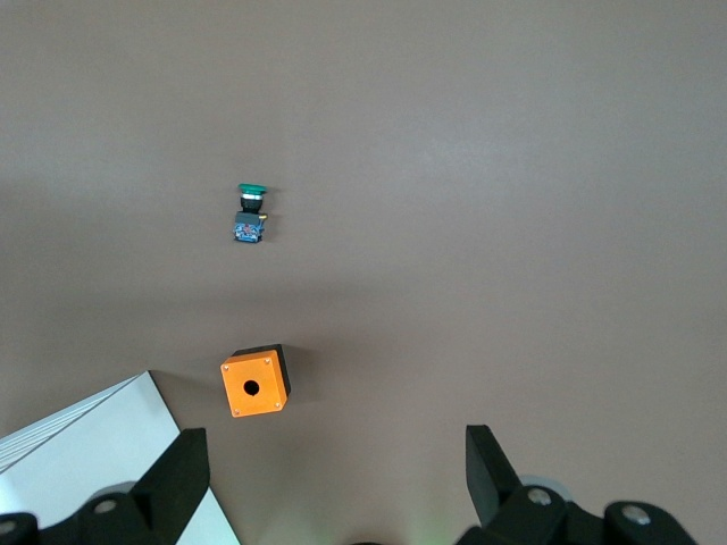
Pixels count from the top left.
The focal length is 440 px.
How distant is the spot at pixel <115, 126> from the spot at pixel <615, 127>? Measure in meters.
0.690 m
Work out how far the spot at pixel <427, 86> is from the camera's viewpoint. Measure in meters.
0.590 m
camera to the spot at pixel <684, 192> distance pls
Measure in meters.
0.597 m
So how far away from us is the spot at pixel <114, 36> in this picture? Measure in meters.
0.596 m
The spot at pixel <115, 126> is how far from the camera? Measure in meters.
0.614 m
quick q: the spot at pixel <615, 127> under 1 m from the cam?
yes
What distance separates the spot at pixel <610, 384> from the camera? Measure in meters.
0.642 m
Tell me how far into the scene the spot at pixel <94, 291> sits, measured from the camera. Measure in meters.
0.651 m
